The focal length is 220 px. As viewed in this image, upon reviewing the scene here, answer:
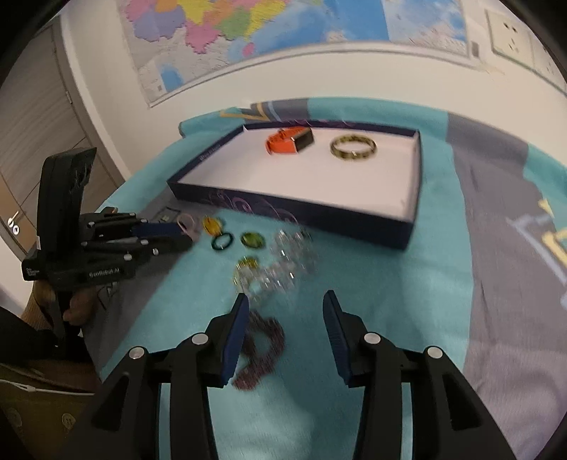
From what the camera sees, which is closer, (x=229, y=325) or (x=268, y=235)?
(x=229, y=325)

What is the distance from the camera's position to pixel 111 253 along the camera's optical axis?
0.448ft

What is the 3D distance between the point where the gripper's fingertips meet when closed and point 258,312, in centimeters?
2.8

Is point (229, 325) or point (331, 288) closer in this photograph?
point (229, 325)

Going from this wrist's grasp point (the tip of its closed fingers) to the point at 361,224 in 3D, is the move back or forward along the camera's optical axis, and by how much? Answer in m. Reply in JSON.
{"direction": "forward", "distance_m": 0.021}

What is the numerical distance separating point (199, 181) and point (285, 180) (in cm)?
13.6

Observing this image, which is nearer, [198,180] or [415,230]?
[415,230]

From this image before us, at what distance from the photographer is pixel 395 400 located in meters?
0.04

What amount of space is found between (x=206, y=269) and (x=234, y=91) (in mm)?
447

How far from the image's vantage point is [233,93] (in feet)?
1.35

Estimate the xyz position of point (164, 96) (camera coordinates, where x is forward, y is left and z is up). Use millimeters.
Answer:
(501, 390, 482)

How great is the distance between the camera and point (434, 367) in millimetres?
53

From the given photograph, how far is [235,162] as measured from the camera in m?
0.31

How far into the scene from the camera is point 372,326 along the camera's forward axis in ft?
0.40

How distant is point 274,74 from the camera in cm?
33.9

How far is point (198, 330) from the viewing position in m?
0.14

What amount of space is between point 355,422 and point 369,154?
0.871 feet

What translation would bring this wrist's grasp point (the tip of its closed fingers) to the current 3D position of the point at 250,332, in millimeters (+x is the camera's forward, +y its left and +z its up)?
(7, 24, -22)

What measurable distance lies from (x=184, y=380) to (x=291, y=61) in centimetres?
46.4

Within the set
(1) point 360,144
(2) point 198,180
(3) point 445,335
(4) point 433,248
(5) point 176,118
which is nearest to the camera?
(3) point 445,335

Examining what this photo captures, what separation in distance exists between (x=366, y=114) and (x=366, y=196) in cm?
21.5

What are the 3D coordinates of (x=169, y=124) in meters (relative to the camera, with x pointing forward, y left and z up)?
(0.602, 0.406, 0.425)

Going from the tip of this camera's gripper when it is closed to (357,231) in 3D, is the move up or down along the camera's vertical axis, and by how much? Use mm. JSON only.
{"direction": "up", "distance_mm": 47}

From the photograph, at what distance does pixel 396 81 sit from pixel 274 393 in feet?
1.40

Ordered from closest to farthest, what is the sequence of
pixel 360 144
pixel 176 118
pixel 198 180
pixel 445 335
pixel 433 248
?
pixel 445 335
pixel 433 248
pixel 360 144
pixel 198 180
pixel 176 118

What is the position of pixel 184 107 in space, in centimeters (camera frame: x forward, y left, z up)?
(50.9, 30.3, 41.8)

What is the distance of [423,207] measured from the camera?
171mm
